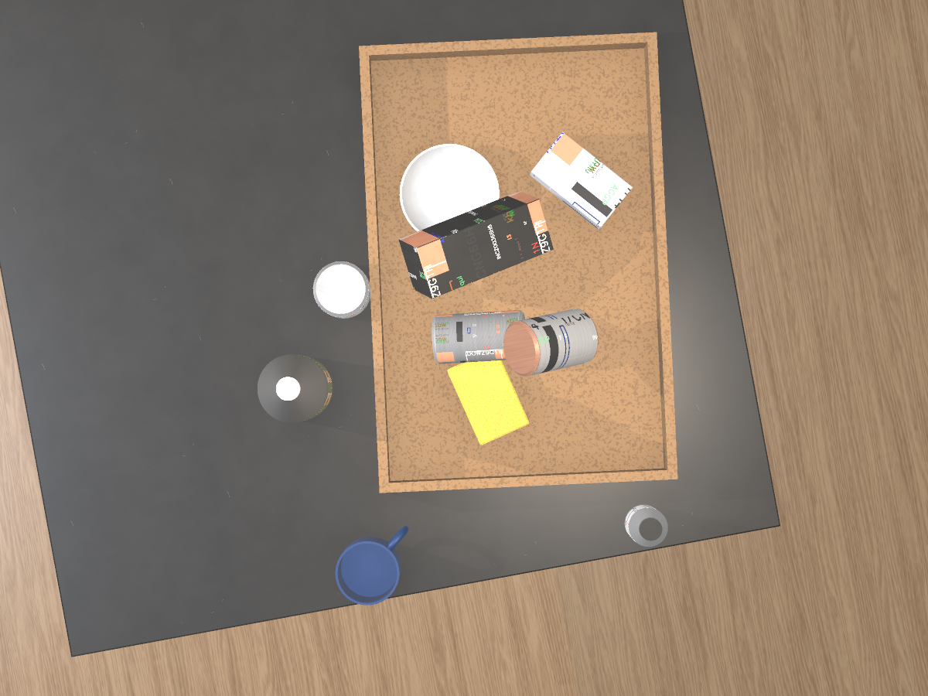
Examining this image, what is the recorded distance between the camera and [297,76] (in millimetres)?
4015

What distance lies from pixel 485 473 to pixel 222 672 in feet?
3.31

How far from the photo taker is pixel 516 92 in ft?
13.16

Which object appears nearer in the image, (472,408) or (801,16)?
(472,408)

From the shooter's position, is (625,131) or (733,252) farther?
(733,252)

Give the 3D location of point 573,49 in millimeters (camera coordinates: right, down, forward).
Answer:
(148, -405, 3982)

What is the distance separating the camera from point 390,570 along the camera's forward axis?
400.4 centimetres

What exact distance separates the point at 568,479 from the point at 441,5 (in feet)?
2.20

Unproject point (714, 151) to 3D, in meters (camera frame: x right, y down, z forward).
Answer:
(0.414, -0.324, 4.853)

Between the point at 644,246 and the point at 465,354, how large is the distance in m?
0.30

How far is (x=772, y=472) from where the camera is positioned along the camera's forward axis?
4.85m

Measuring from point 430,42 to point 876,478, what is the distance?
1319 millimetres

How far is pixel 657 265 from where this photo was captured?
3.94 meters

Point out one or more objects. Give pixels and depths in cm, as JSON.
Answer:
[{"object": "bottle", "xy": [646, 525], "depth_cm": 384.9}, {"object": "box", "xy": [581, 180], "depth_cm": 393.8}]

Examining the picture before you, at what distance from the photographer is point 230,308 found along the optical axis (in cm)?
401.2

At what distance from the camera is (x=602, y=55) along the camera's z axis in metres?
4.01

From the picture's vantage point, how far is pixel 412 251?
3.89m
